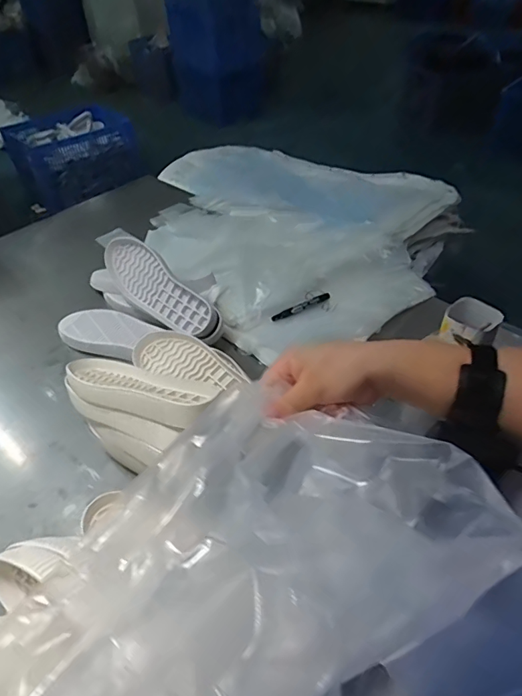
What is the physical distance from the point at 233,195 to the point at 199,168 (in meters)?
0.172

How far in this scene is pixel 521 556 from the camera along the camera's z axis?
243mm

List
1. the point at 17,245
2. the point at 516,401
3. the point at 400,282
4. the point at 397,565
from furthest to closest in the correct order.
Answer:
1. the point at 17,245
2. the point at 400,282
3. the point at 516,401
4. the point at 397,565

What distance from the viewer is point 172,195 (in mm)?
1097

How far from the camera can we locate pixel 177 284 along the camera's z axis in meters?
0.803

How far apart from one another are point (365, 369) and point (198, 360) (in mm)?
342

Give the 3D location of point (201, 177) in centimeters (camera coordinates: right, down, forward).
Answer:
(-13.5, -39.0, 109.1)

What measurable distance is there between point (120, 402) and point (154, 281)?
0.290 meters

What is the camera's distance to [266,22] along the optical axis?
5.980ft

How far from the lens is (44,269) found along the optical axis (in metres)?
0.987

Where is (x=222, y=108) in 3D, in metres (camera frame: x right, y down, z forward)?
(-0.148, -0.917, 1.836)

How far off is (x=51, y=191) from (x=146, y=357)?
153.3 centimetres

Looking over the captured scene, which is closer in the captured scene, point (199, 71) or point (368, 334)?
point (368, 334)

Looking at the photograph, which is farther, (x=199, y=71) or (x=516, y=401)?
(x=199, y=71)

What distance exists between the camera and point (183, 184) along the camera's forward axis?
3.640 ft

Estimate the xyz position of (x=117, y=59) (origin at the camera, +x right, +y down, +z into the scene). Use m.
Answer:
(-0.645, -1.298, 2.153)

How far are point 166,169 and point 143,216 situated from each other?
207 mm

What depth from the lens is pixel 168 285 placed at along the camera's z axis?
81.1 centimetres

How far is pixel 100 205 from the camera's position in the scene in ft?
3.559

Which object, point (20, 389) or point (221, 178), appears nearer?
point (20, 389)

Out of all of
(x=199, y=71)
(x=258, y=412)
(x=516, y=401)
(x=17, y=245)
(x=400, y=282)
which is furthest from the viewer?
(x=199, y=71)

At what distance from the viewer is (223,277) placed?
2.773 feet

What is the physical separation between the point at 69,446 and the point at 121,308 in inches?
11.11
